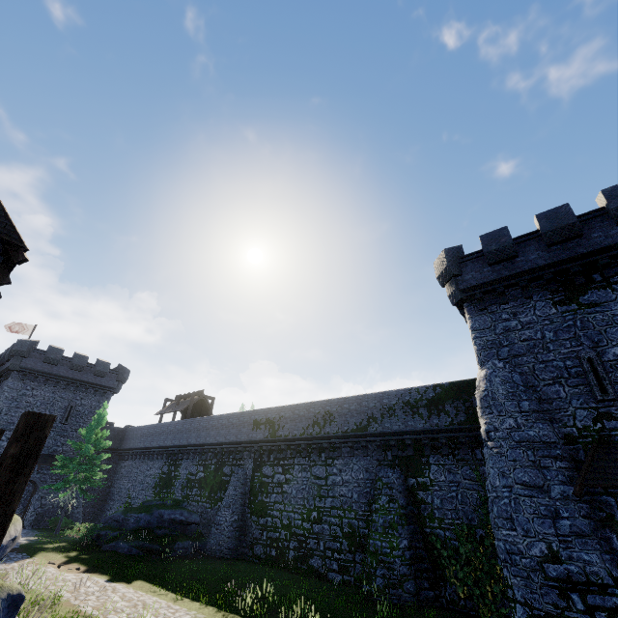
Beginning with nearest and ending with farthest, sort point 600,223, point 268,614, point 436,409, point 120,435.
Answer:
point 268,614, point 600,223, point 436,409, point 120,435

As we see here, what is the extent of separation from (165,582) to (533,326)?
22.1m

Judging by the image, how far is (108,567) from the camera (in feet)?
59.0

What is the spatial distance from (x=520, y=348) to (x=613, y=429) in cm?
416

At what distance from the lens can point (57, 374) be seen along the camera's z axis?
113ft

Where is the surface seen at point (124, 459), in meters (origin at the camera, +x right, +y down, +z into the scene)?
(-23.02, 18.69, 38.47)

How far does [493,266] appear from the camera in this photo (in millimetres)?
16156

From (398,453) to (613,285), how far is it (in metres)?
13.5

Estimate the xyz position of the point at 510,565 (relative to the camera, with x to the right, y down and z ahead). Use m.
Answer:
(7.28, 9.27, 11.17)

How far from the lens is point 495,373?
14.2m

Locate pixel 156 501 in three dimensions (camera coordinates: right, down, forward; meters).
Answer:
(-12.35, 15.64, 25.09)

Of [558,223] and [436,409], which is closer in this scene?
[558,223]

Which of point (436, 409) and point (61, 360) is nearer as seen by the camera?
point (436, 409)

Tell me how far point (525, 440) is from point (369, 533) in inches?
384

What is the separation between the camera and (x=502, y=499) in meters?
11.8

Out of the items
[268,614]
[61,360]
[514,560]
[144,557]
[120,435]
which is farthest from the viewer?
[120,435]

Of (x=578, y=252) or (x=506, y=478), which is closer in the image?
(x=506, y=478)

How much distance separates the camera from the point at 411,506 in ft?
55.9

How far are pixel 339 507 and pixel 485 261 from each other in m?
17.1

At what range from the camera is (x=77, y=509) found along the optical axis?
32.8 metres

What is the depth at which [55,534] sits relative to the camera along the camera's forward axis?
26.4 metres

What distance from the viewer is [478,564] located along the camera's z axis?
14305 mm

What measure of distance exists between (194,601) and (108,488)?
32571mm
